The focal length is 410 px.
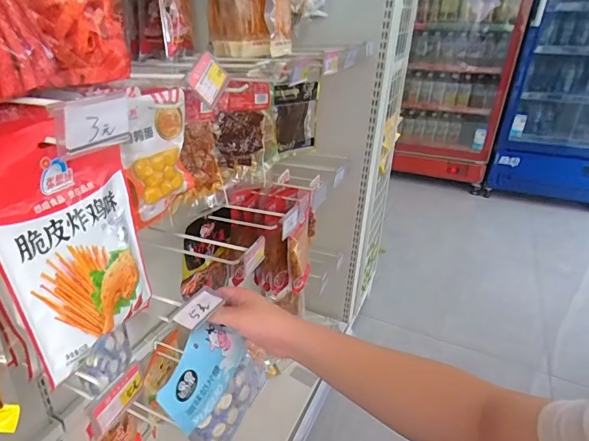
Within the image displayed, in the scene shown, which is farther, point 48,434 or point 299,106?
point 299,106

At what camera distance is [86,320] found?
1.342 ft

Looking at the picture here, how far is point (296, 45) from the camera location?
40.77 inches

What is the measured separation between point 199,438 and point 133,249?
11.53 inches

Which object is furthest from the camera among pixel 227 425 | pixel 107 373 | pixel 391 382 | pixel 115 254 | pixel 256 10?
pixel 256 10

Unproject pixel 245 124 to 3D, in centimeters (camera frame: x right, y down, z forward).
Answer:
(-9.9, -19.3, 81.9)

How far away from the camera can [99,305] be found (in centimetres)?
42.3

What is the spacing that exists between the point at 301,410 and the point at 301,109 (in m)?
0.843

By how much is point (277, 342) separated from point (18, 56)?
0.421m

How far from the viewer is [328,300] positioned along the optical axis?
154.4cm

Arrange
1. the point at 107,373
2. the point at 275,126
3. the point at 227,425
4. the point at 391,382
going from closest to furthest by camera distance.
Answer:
the point at 391,382, the point at 227,425, the point at 107,373, the point at 275,126

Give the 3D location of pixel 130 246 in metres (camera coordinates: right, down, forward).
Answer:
(-0.196, 0.031, 0.472)

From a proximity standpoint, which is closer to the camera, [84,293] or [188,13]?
[84,293]

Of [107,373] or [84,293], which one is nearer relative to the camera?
[84,293]

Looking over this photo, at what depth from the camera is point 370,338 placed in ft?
5.498

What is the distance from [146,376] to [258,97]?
70.6 cm

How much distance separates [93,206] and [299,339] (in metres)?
0.297

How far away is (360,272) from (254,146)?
89.4cm

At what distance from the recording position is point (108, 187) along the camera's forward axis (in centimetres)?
44.0

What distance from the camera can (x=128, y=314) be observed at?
47.1cm

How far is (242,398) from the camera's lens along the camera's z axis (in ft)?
1.996

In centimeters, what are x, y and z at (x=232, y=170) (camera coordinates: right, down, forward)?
(-13.0, -10.3, 83.8)

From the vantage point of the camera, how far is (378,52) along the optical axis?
46.17 inches
